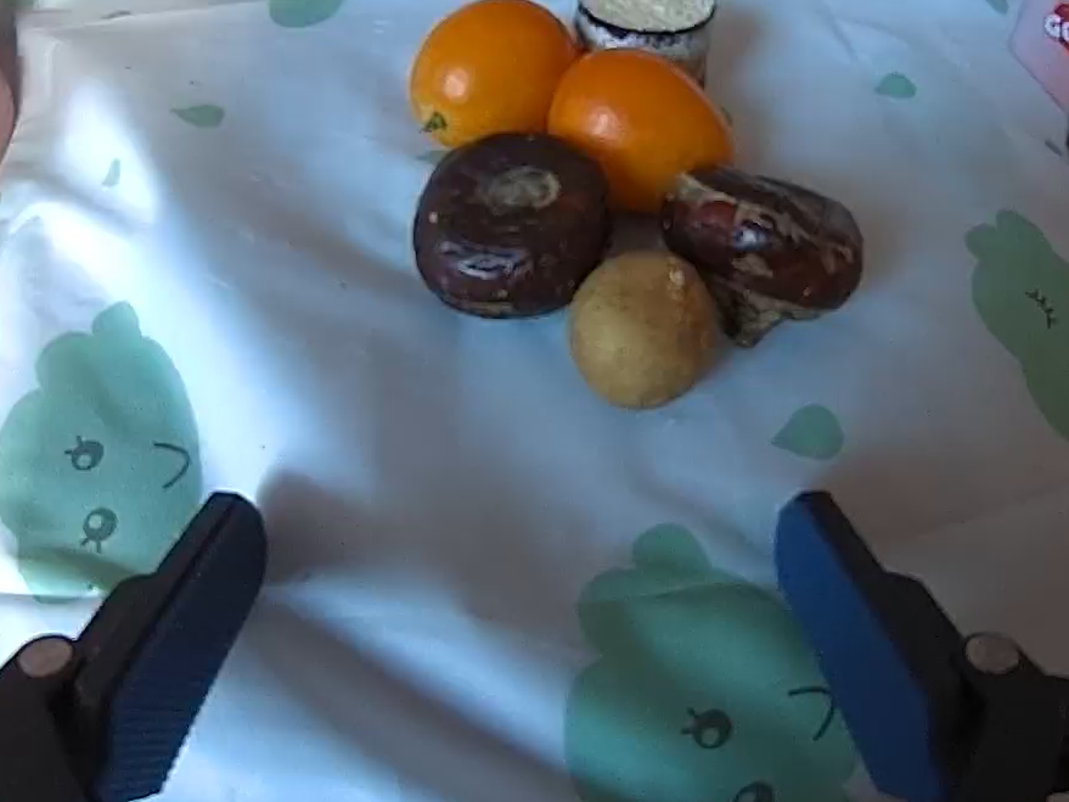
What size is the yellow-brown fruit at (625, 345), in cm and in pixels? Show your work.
True size ≈ 2.6 cm
Opposite edges: (586, 385), (697, 274)
Size in pixels = √((697 − 586)² + (385 − 274)²) = 157 px
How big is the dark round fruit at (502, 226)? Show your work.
True size ≈ 3.6 cm
Opposite edges: (412, 226), (612, 226)
Size in pixels = 612 − 412 = 200 px
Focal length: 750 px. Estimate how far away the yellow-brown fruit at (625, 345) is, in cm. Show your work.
Distance from the camera = focal length × true size / size in pixels = 750 × 2.6 / 157 = 12.4 cm
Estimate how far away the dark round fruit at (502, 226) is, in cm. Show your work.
Distance from the camera = focal length × true size / size in pixels = 750 × 3.6 / 200 = 13.5 cm
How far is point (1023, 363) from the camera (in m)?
0.135
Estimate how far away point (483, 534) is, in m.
0.115
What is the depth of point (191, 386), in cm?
12.7
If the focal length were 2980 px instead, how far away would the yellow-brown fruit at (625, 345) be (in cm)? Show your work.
Distance from the camera = focal length × true size / size in pixels = 2980 × 2.6 / 157 = 49.4 cm
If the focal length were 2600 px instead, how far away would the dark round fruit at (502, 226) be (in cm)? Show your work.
Distance from the camera = focal length × true size / size in pixels = 2600 × 3.6 / 200 = 46.8 cm
